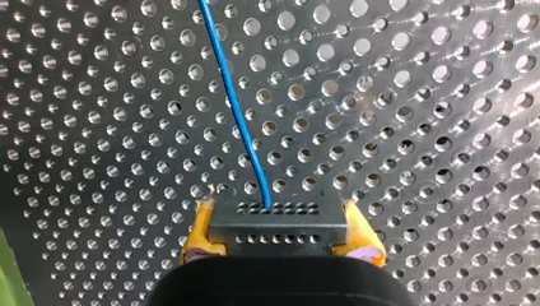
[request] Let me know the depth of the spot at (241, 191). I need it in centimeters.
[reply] 26.1 cm
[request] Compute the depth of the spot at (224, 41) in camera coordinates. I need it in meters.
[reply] 0.225 m
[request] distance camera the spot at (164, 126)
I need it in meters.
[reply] 0.256 m
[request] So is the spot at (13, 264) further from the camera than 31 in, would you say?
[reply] no
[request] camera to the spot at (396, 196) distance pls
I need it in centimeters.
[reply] 24.0 cm
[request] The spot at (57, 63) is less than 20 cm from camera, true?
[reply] no
